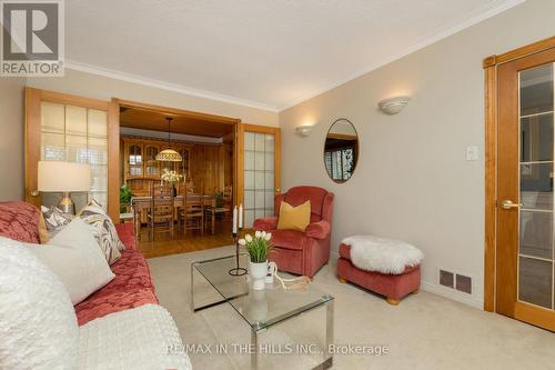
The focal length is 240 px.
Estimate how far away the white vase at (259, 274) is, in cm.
160.8
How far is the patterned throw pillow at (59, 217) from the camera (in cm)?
154.6
